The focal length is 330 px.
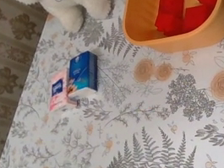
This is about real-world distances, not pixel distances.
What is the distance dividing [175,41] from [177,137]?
0.424 feet

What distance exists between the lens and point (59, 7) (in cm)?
65.5

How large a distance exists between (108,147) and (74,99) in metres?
0.127

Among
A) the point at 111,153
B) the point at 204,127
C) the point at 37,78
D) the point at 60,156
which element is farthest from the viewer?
the point at 37,78

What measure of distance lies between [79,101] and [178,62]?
0.217 m

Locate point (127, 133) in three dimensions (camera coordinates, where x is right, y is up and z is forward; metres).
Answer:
(0.024, -0.077, 0.511)

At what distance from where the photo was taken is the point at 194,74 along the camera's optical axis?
0.454 m

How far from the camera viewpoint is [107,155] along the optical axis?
0.527 metres

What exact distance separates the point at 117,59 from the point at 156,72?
3.86 inches

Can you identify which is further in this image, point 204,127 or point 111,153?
point 111,153

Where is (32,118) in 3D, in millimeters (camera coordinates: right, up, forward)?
(-165, -73, 713)

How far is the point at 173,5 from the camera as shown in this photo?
19.16 inches

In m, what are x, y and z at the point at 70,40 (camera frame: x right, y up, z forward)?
(-0.086, 0.092, 0.704)

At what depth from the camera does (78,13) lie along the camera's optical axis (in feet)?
2.219

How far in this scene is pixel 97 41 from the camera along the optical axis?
2.082 ft

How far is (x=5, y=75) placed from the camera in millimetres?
823

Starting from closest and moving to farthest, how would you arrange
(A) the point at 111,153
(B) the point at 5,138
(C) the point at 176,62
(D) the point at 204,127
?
(D) the point at 204,127 < (C) the point at 176,62 < (A) the point at 111,153 < (B) the point at 5,138

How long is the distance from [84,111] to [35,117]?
0.510 feet

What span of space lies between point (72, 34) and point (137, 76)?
23.2cm

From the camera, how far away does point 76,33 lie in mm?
696

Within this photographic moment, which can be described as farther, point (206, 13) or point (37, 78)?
point (37, 78)

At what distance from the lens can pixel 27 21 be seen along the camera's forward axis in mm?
847

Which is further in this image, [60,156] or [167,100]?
[60,156]
